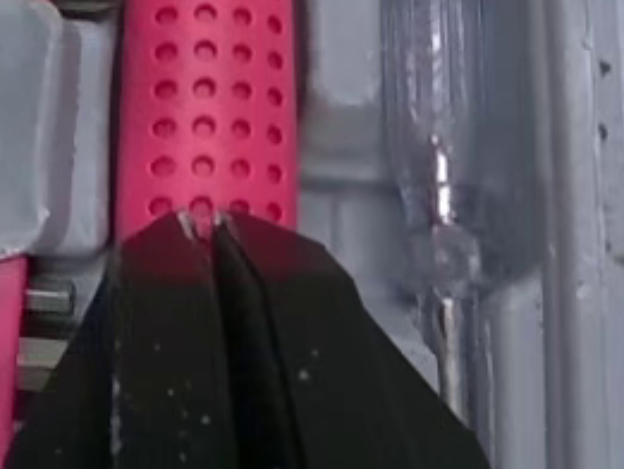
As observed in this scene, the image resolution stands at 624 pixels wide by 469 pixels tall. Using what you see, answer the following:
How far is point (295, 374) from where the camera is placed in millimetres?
69

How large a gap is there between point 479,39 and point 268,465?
0.241 feet

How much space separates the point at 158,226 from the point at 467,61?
5.0 cm

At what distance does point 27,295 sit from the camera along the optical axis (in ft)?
0.348

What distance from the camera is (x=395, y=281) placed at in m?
0.120

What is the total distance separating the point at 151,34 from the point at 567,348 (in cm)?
6.0

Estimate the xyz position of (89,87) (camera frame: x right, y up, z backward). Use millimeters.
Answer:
(-27, 18, -110)

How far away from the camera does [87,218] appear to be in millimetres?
108

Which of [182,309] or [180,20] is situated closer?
[182,309]

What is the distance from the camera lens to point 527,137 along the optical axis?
0.385 feet

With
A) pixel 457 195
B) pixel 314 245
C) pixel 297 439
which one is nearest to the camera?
pixel 297 439

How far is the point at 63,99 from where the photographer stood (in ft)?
0.353

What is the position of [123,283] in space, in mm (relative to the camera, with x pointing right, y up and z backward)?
(-16, -4, -78)

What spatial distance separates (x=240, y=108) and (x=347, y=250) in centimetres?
2.4

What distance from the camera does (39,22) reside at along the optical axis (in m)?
0.107

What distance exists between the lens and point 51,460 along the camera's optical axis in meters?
0.064

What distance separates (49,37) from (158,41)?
13 millimetres

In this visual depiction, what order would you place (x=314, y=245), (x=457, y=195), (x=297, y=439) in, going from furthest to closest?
1. (x=457, y=195)
2. (x=314, y=245)
3. (x=297, y=439)

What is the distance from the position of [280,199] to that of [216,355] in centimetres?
4.6

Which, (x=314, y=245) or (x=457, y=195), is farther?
(x=457, y=195)

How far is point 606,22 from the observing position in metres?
0.118

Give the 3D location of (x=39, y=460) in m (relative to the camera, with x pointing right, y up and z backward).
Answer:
(-0.019, -0.016, -0.063)
